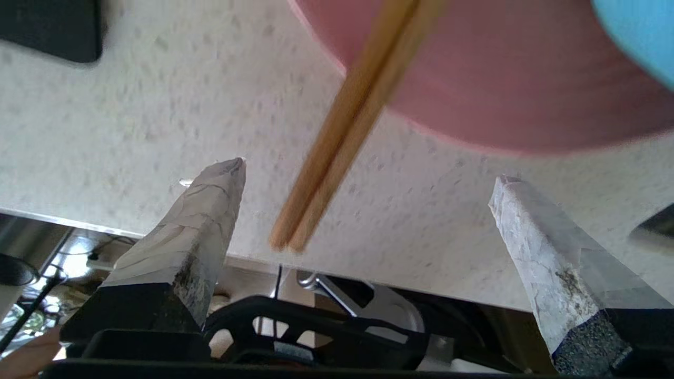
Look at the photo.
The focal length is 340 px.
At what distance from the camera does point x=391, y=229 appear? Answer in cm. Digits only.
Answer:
20
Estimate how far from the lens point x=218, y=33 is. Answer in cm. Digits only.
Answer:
12
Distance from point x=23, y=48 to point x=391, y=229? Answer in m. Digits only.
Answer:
0.18
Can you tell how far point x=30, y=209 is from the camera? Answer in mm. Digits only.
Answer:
173
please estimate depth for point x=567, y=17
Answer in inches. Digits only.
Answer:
5
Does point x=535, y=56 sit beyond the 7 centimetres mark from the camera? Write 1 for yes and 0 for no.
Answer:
1
